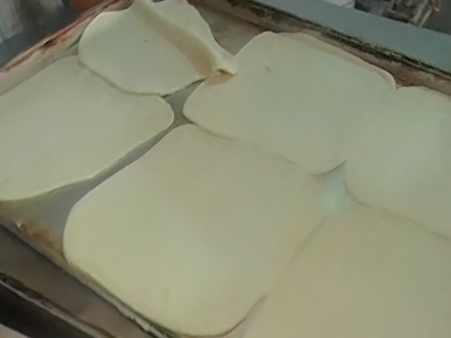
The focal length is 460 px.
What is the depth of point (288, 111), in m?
0.529
